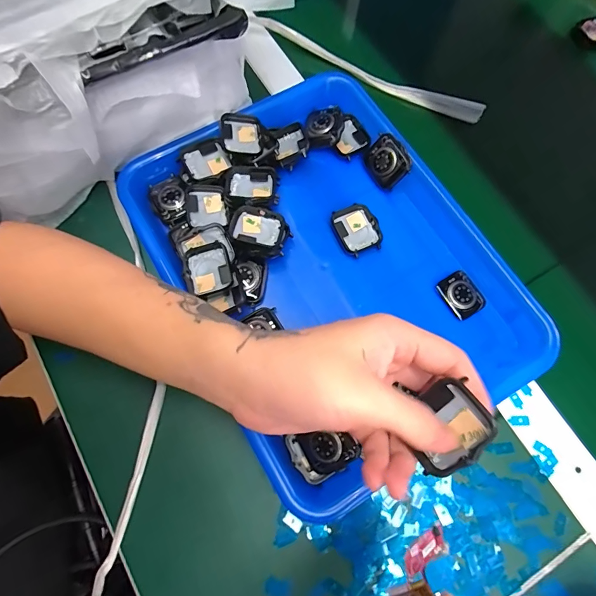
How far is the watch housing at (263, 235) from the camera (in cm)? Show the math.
Opposite edges: (228, 231), (290, 231)
Physical size ≈ 5.2 cm
Apparent size = 290 − 228 = 62 px
Focal length ≈ 370 px
Depth = focal length × physical size / apparent size = 370 × 5.2 / 62 = 31.0 cm
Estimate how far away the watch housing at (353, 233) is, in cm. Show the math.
Opposite edges: (338, 210), (357, 256)
Physical size ≈ 4.5 cm
Apparent size = √((357 − 338)² + (256 − 210)²) = 50 px
Depth = focal length × physical size / apparent size = 370 × 4.5 / 50 = 33.3 cm
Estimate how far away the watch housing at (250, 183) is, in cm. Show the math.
Opposite edges: (223, 186), (276, 186)
Physical size ≈ 4.6 cm
Apparent size = 276 − 223 = 53 px
Depth = focal length × physical size / apparent size = 370 × 4.6 / 53 = 32.1 cm
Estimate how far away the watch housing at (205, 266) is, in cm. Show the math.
Opposite edges: (201, 246), (215, 293)
Physical size ≈ 4.1 cm
Apparent size = √((215 − 201)² + (293 − 246)²) = 49 px
Depth = focal length × physical size / apparent size = 370 × 4.1 / 49 = 31.0 cm
